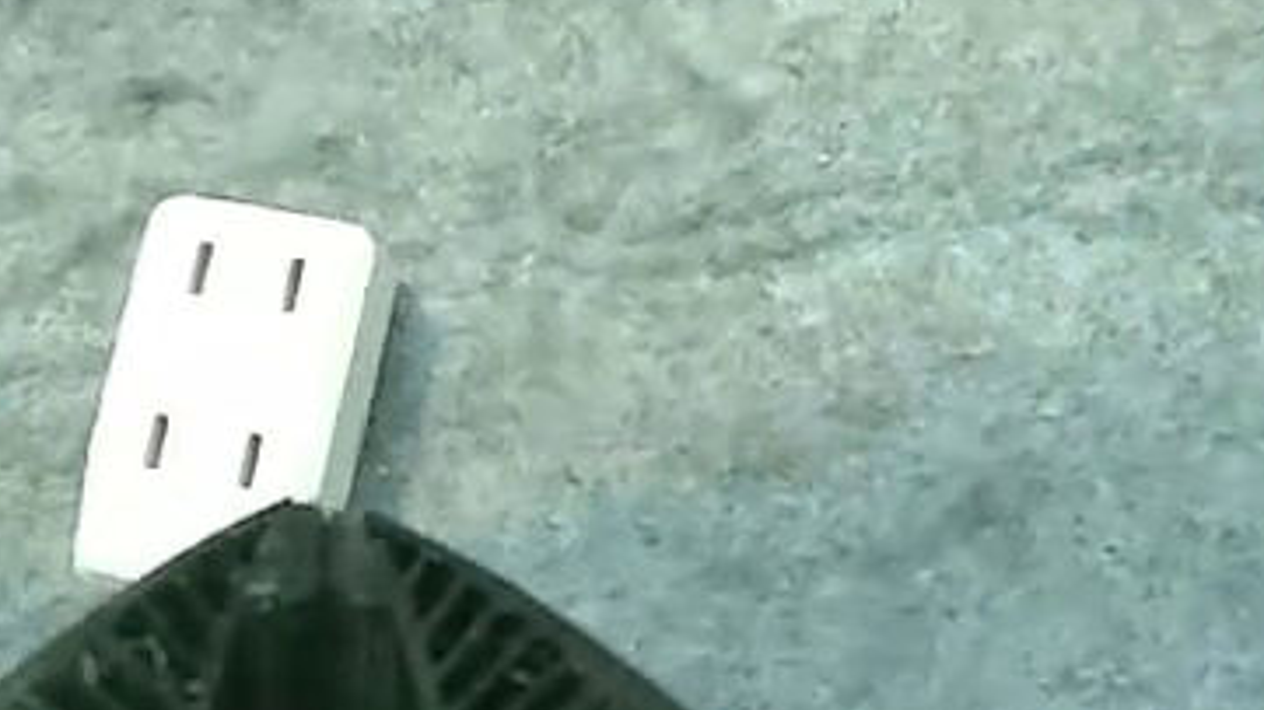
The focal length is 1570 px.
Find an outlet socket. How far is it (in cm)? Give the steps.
Pixel: (225, 382)
Endpoints: (107, 374), (364, 431)
Apparent size = sqrt((364 - 107)^2 + (431 - 374)^2) = 263 px
Real size ≈ 3.2 cm
Depth = focal length * real size / apparent size = 1570 * 3.2 / 263 = 19.1 cm
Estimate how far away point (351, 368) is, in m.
0.193
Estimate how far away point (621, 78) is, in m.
0.220
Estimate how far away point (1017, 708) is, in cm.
20.3
